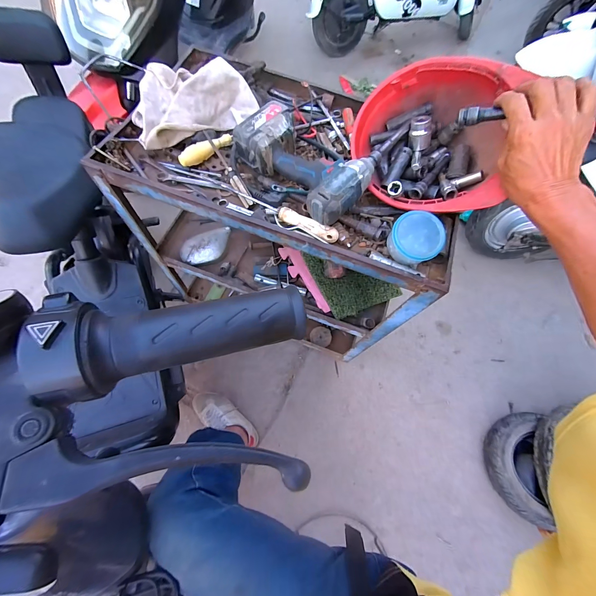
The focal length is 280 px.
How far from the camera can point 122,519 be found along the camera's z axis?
0.404 meters

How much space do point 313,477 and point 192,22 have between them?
1.894 meters

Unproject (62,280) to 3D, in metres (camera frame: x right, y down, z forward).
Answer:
(-0.649, -0.047, 0.772)

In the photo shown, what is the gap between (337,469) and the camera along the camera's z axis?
3.064 feet

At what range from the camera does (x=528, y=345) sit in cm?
112.2

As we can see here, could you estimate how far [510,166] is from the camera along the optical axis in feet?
1.142

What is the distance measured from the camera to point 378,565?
17.48 inches

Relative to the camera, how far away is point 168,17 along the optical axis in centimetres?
85.2

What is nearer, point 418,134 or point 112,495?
point 112,495

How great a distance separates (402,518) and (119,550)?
829 millimetres

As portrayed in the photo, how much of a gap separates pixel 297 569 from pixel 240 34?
1.873 metres

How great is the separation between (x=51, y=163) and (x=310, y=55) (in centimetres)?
186.7

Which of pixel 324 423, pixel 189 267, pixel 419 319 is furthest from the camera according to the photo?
pixel 419 319

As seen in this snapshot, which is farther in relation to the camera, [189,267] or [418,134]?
[189,267]

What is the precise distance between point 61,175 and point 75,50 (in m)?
0.601

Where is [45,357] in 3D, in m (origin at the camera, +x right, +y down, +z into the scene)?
(-0.116, 0.027, 0.128)

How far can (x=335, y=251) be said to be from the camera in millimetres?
454

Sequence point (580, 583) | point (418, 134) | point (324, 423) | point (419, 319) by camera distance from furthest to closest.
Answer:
point (419, 319) → point (324, 423) → point (418, 134) → point (580, 583)

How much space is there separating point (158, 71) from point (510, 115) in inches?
21.83

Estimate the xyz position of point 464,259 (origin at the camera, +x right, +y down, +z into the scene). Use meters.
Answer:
(0.732, -0.168, 1.229)

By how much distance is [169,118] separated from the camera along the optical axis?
507 millimetres

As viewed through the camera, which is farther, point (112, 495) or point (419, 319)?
point (419, 319)

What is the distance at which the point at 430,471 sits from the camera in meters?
0.941
